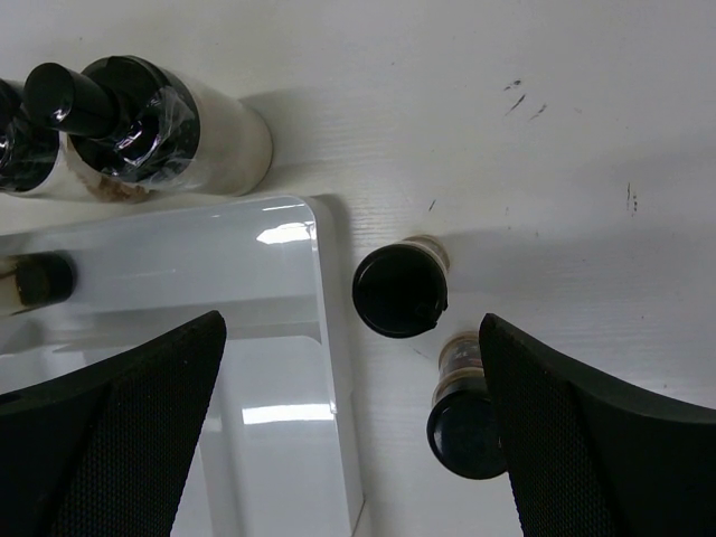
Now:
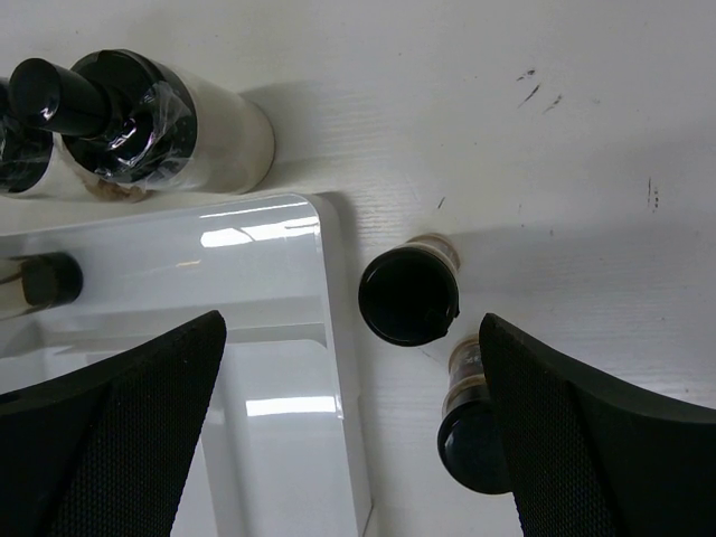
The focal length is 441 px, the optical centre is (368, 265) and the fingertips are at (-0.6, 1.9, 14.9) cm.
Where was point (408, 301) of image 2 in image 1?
[400, 294]
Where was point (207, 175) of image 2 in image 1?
[208, 176]
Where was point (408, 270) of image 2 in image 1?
[399, 265]
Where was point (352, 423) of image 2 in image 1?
[345, 418]
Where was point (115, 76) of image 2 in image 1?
[124, 81]
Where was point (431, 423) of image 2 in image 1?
[421, 418]
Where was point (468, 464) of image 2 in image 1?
[456, 451]
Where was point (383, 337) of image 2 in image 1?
[374, 329]
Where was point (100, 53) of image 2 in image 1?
[109, 58]
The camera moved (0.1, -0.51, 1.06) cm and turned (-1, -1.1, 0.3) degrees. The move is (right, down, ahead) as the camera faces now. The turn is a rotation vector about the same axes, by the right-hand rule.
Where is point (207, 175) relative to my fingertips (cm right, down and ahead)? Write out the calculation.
In image 1: (208, 176)
Lens distortion: small
Without the rotation = (208, 176) rotated by (1, 1.1, -0.3) degrees = (216, 169)
Shift in x = 216 - 207 = 9 px, too small to triangulate
Depth by eye ≈ 23.2 cm
Right of the camera = (x - centre x) * depth / focal length = (207 - 368) * 23.2 / 441 = -8.5 cm
Down from the camera = (y - centre y) * depth / focal length = (175 - 265) * 23.2 / 441 = -4.7 cm
Offset = (right, down, depth) - fingertips = (-8.5, -4.7, 23.2) - (-0.6, 1.9, 14.9) = (-7.9, -6.6, 8.3) cm
Between the fingers? no
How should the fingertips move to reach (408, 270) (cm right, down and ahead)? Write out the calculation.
In image 1: (399, 265)
Lens distortion: small
Without the rotation = (399, 265) rotated by (1, 1.1, -0.3) degrees = (408, 257)
Shift in y = 257 - 270 = -13 px
Pixels from centre = 257 - 265 = -8 px
Depth = (focal length * move down - pixels from centre * move ahead) / shift = (441 * (-0.51) - (-8) * 1.06) / (-13) = (-224.91 - (-8.48)) / (-13) = -216.43 / (-13) = 16.6 cm
Right of the camera = (x - centre x) * depth / focal length = (408 - 368) * 16.6 / 441 = 1.5 cm
Down from the camera = (y - centre y) * depth / focal length = (270 - 265) * 16.6 / 441 = 0.2 cm
Offset = (right, down, depth) - fingertips = (1.5, 0.2, 16.6) - (-0.6, 1.9, 14.9) = (2.1, -1.7, 1.7) cm
Between the fingers? no
